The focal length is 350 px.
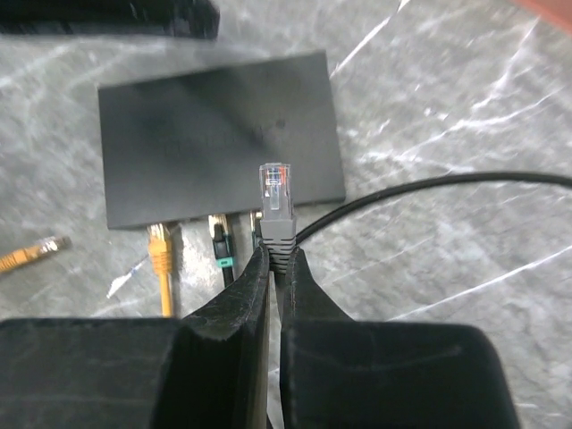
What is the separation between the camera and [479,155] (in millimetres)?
244

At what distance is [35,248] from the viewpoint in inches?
9.75

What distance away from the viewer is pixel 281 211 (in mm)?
136

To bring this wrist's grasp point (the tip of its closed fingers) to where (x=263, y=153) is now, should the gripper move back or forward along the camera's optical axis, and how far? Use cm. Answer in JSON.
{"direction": "forward", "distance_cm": 7.9}

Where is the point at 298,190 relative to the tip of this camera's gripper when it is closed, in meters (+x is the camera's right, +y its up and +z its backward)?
(0.009, 0.032, -0.076)

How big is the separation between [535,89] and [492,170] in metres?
0.066

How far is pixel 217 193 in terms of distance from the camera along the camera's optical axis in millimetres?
228

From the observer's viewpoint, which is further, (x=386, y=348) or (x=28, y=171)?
(x=28, y=171)

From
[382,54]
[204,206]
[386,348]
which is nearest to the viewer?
[386,348]

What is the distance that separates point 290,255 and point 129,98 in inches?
7.01

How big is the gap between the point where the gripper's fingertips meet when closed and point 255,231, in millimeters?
85

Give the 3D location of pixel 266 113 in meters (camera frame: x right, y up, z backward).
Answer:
(-0.017, 0.065, -0.230)

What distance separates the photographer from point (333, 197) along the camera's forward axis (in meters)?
0.223

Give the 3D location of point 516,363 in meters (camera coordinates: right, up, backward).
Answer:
(0.148, -0.100, -0.231)

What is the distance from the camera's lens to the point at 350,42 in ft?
0.844

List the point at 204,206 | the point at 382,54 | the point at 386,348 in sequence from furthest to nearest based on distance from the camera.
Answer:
the point at 382,54
the point at 204,206
the point at 386,348

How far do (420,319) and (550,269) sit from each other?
0.308ft

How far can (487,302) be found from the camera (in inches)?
9.26

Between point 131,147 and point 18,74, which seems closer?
point 131,147

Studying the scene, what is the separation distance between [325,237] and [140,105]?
155mm

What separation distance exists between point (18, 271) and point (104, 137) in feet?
0.409

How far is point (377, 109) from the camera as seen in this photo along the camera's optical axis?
252 mm

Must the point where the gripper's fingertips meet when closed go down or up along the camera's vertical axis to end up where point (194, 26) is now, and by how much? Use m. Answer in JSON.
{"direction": "up", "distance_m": 0.087}

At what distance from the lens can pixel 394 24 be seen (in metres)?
0.256

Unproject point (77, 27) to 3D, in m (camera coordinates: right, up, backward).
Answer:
(-0.067, 0.057, -0.108)

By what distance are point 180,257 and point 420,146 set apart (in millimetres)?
188

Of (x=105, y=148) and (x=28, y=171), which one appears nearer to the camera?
(x=105, y=148)
